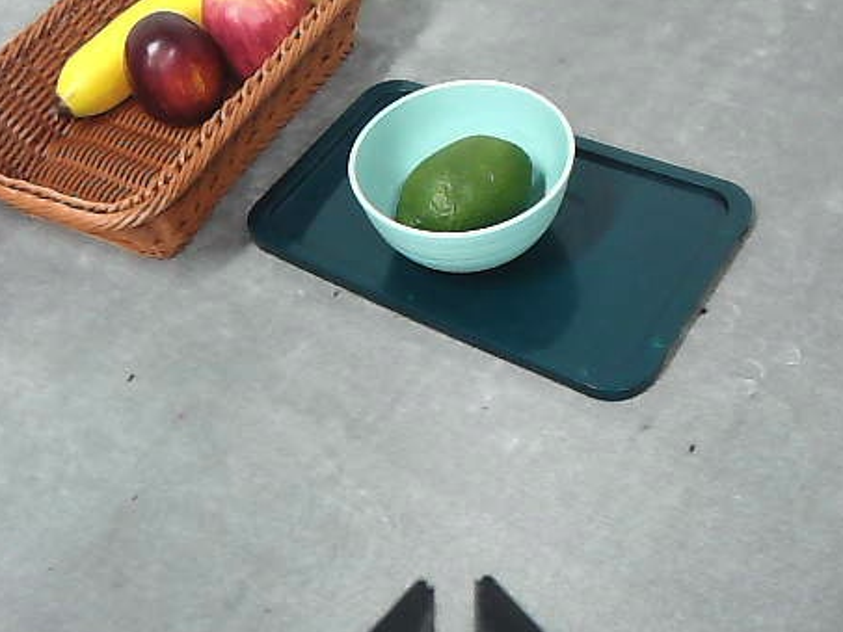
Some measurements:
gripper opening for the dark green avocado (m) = 0.070
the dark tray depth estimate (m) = 0.461
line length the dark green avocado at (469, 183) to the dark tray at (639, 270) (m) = 0.105
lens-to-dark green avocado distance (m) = 0.442
